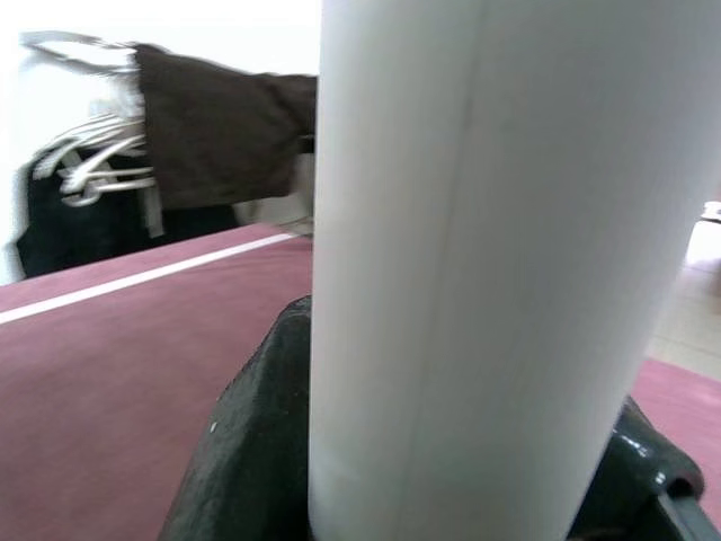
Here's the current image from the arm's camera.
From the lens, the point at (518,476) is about 6 centimeters away.
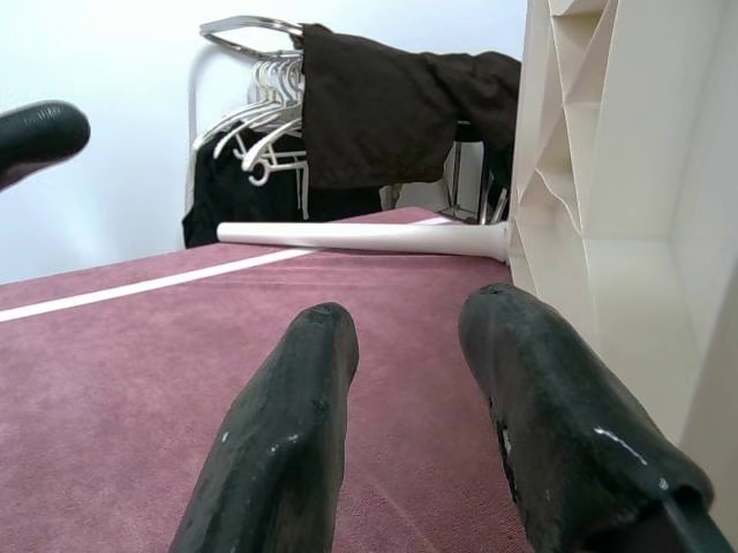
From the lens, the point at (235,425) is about 6 centimeters away.
